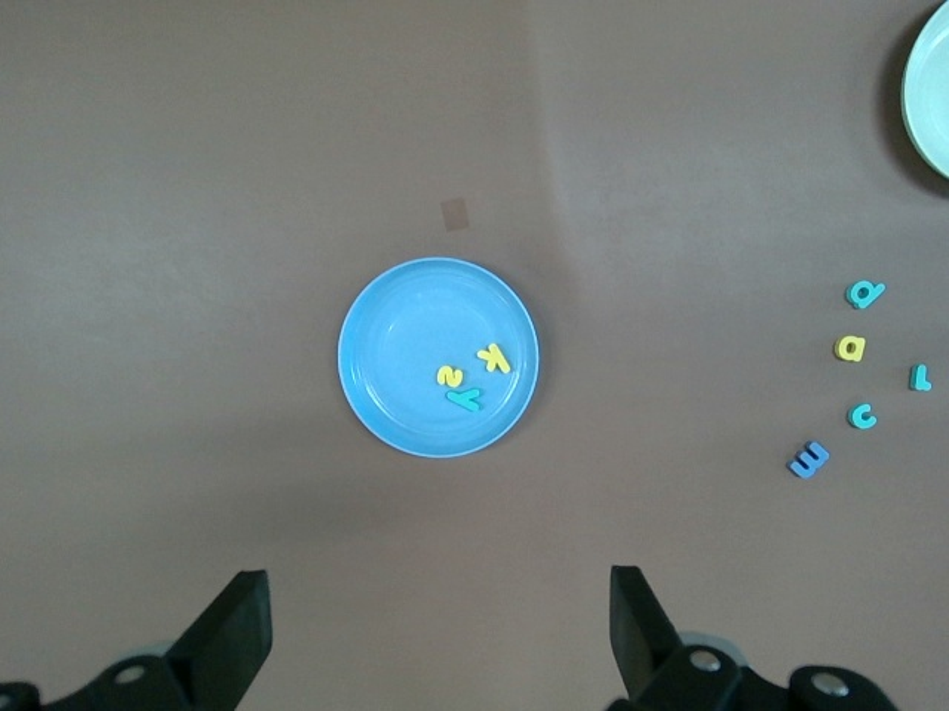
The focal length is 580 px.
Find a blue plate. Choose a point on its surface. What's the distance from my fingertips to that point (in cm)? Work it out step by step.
Where the fingertips would meet: pixel (443, 579), depth ≈ 16.4 cm
Blue plate: pixel (402, 334), depth ≈ 57.9 cm
Ahead = object depth - fingertip depth = 57.9 - 16.4 = 41.5 cm
Right of the fingertips ≈ -6.7 cm
Down from the fingertips ≈ -9.0 cm
Total distance = √(ahead² + right² + down²) = √(41.5² + (-6.7)² + (-9.0)²) = 43.0 cm
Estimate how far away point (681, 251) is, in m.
0.57
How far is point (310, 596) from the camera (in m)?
0.62
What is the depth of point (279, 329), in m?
0.59
